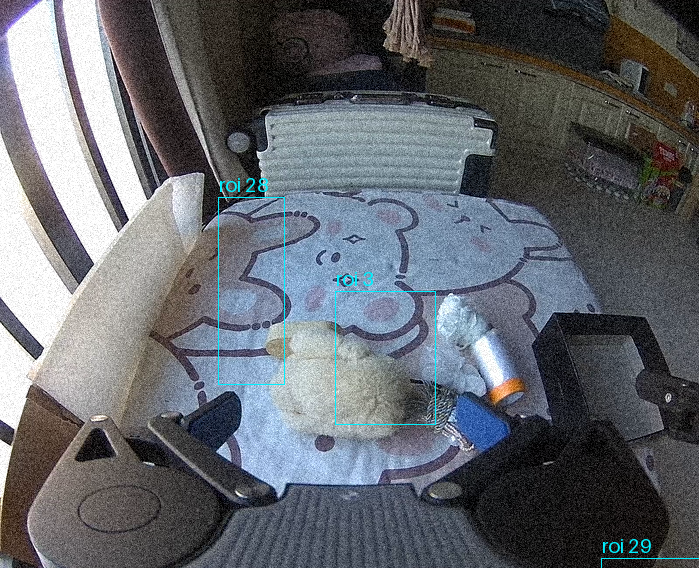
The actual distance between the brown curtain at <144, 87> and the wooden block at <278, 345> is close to 50 cm.
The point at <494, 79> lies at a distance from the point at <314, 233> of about 120 cm.
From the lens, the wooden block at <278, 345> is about 37 cm away.
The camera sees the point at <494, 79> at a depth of 101 cm.
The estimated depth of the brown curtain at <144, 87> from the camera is 36 cm.
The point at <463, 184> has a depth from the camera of 61 cm.
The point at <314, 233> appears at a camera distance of 55 cm.
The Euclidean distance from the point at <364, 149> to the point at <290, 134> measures 14 cm.
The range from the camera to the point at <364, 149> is 57 cm.
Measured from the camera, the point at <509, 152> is 126 cm away.
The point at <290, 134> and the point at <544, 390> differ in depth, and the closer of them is the point at <544, 390>.
